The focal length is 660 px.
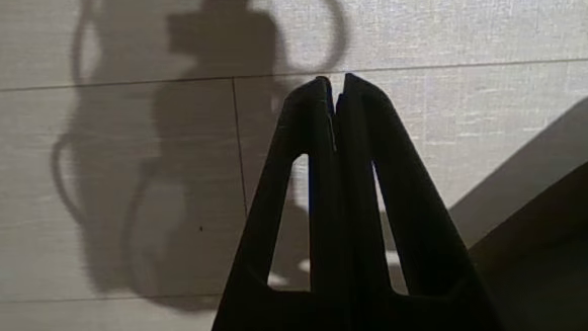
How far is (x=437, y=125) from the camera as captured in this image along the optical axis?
49.3cm

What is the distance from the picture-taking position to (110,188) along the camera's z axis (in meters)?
0.517

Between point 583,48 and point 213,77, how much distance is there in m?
0.265

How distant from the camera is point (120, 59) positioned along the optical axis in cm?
46.7

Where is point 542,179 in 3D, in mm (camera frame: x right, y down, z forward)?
(194, 10, 516)

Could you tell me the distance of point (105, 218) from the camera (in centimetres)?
53.1

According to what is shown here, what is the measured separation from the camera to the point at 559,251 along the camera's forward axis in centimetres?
51.6

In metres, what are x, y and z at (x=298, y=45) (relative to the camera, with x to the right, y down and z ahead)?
(0.003, -0.086, 0.463)

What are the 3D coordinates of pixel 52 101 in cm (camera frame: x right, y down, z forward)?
(-18.0, -4.8, 48.3)

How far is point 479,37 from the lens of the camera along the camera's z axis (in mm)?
462

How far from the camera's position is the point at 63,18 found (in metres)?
0.453

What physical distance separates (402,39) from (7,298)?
398mm

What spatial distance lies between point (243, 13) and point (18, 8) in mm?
158

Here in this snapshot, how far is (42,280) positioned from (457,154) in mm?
360

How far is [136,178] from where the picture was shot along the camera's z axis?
0.513 metres

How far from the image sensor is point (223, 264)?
0.552 meters

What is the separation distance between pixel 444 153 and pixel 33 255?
346 mm
